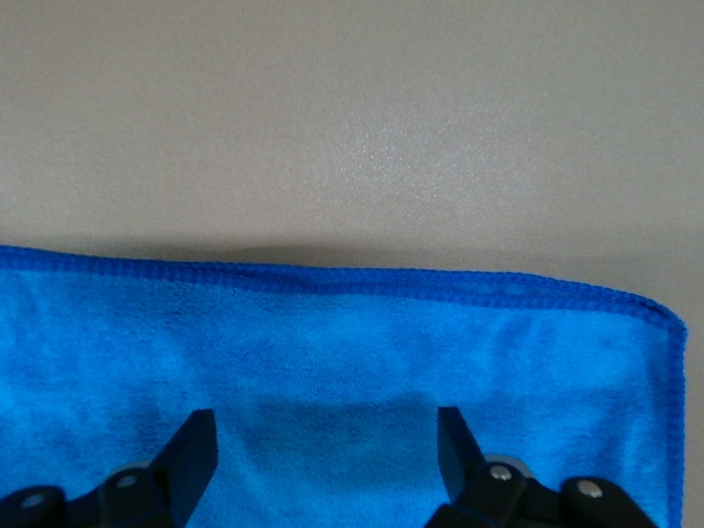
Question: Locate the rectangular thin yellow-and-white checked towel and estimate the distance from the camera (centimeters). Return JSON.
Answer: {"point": null, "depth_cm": null}

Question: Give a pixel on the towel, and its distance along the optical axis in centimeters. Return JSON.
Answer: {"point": [331, 342], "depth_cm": 15.8}

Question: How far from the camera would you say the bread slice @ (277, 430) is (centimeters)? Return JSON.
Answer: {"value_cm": null}

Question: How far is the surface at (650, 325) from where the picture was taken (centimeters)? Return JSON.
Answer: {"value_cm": 15.6}

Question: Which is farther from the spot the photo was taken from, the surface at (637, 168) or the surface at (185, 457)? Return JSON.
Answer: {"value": "surface at (637, 168)"}

